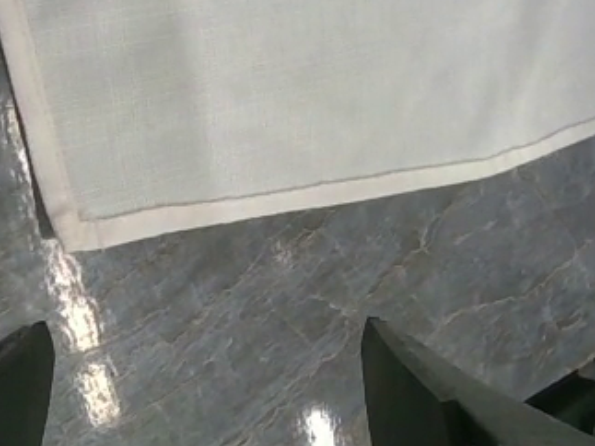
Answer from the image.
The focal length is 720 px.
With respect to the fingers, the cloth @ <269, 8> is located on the right.
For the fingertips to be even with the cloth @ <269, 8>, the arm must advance 16.2 centimeters.
